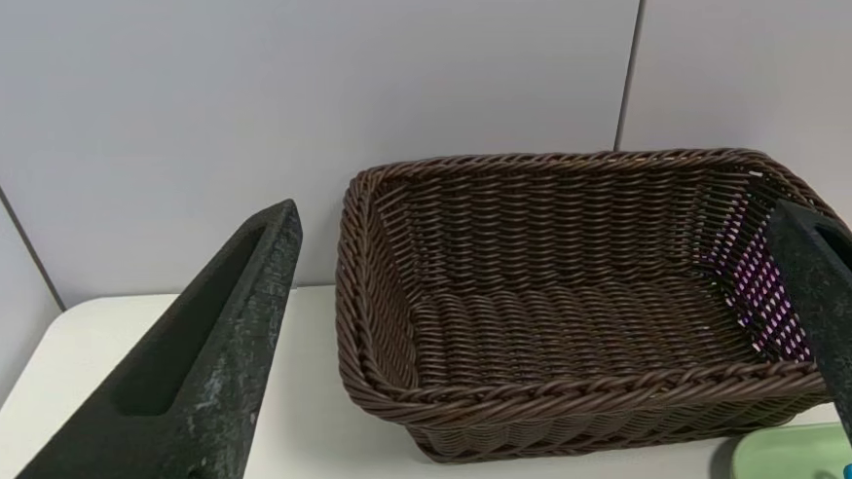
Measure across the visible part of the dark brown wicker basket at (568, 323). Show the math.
True size ≈ 18.9 cm
Opposite edges: (582, 155), (590, 451)
Apparent size = √((590 - 582)² + (451 - 155)²) = 296 px
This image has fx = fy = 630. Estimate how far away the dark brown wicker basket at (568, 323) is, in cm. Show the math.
Depth = focal length · true size / apparent size = 630 · 18.9 / 296 = 40.2 cm
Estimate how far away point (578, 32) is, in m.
0.385
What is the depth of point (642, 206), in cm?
44.8
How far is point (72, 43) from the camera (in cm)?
35.9
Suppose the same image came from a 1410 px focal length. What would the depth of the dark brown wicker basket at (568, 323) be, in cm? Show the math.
Depth = focal length · true size / apparent size = 1410 · 18.9 / 296 = 90.0 cm
